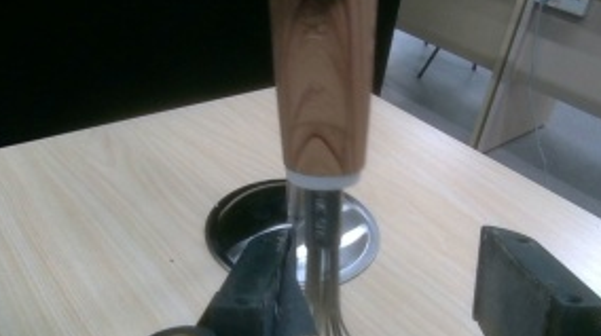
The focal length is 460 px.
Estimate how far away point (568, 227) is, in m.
0.46
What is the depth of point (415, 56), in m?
2.60
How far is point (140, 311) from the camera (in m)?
0.32
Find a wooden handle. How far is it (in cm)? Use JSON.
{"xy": [322, 26], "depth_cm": 9.2}
